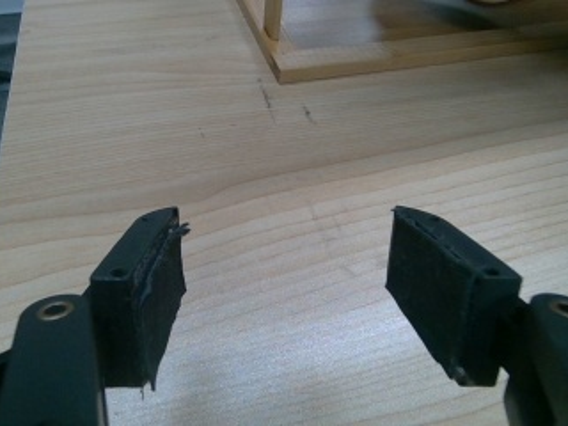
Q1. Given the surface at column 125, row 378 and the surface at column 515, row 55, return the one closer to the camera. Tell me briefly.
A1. The surface at column 125, row 378, I think.

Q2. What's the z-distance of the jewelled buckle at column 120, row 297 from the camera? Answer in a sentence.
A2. I can't find the jewelled buckle in this picture.

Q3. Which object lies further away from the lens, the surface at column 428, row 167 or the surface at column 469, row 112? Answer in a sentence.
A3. The surface at column 469, row 112, it's more distant.

